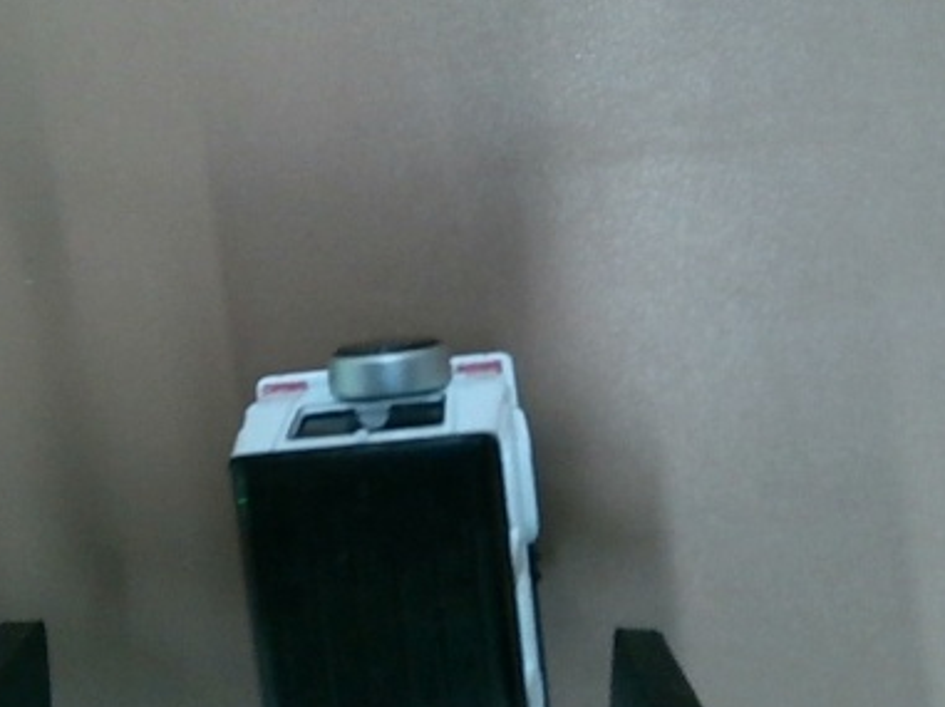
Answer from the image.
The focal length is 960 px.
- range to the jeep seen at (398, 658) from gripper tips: 2.2 centimetres
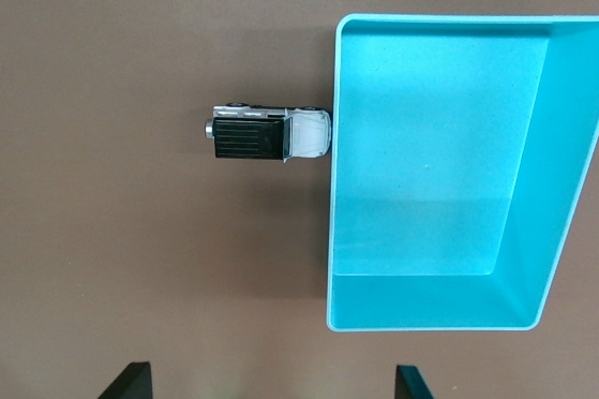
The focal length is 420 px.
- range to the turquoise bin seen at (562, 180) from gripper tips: 38.0 centimetres
